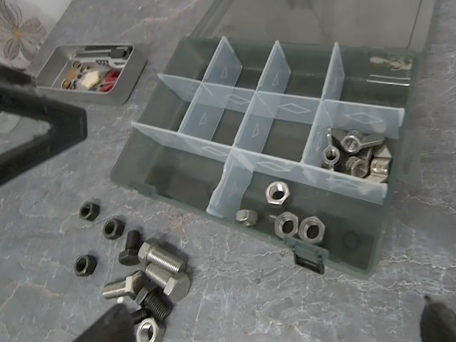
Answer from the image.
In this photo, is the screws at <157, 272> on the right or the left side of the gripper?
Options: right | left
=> left
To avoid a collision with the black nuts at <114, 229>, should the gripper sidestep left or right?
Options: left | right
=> right
